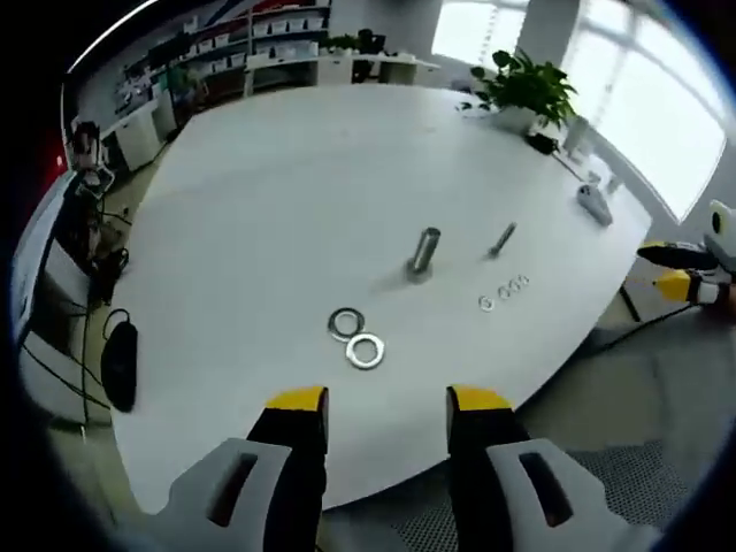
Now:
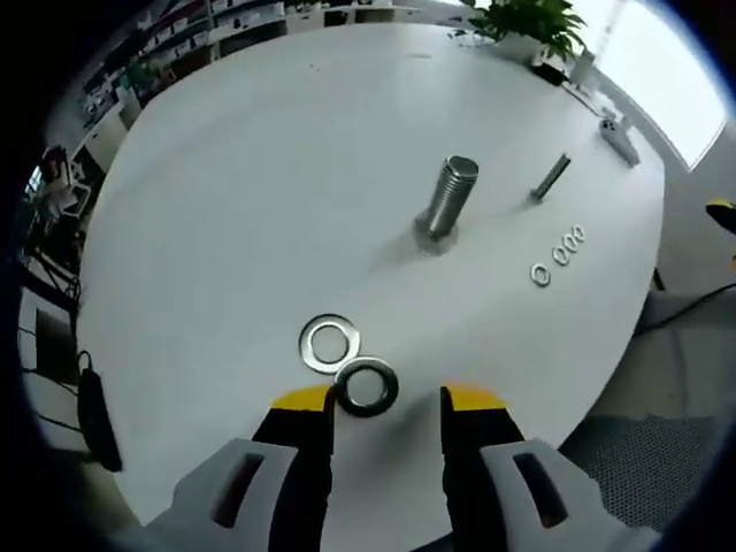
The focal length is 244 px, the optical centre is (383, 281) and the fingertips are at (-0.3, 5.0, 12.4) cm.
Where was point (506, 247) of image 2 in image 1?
[464, 284]
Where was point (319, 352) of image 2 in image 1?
[339, 328]
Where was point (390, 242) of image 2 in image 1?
[387, 275]
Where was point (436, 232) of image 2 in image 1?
[417, 269]
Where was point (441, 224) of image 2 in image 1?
[420, 264]
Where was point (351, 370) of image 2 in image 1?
[357, 341]
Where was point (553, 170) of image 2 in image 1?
[503, 234]
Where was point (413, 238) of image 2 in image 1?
[403, 273]
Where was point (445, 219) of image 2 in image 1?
[422, 261]
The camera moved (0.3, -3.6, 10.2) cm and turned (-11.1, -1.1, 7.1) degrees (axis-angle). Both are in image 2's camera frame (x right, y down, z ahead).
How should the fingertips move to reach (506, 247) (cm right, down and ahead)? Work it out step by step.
Match in image 1: (464, 284)
Lens distortion: too large to triangulate
Estimated depth ≈ 17.0 cm
Right of the camera ≈ 9.5 cm
Down from the camera ≈ -2.6 cm
Offset = (right, down, depth) - fingertips = (9.5, -2.6, 17.0) - (-0.3, 5.0, 12.4) = (9.8, -7.6, 4.6) cm
Is that point where the fingertips would close? no
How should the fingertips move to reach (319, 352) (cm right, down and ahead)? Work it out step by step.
Match in image 1: (339, 328)
Lens distortion: small
Corrected for the turn = (339, 328) rotated by (11.1, 1.1, -7.1) degrees = (348, 285)
Shift in y = 285 - 352 = -67 px
Pixels from centre = 285 - 281 = 4 px
Depth = (focal length * move down - pixels from centre * move ahead) / shift = (244 * (-3.6) - 4 * 10.2) / (-67) = (-878.4 - 40.8) / (-67) = -919.2 / (-67) = 13.7 cm
Right of the camera ≈ -3.8 cm
Down from the camera ≈ 4.2 cm
Offset = (right, down, depth) - fingertips = (-3.8, 4.2, 13.7) - (-0.3, 5.0, 12.4) = (-3.5, -0.8, 1.3) cm
Is that point where the fingertips would close? maybe
